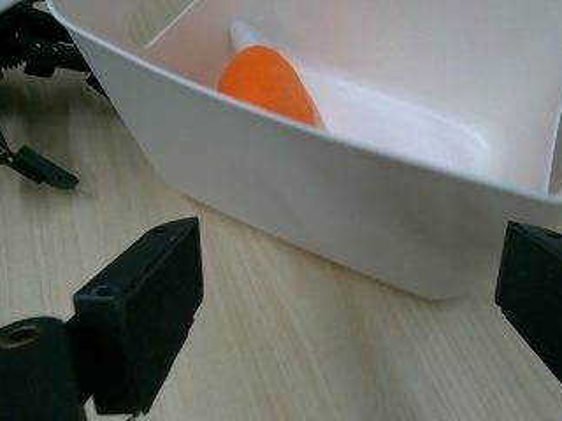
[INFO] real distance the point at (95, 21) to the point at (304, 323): 209 mm
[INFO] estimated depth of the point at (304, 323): 249 mm
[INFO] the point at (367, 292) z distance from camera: 258 mm
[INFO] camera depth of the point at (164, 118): 184 mm
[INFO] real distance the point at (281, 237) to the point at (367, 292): 70 mm
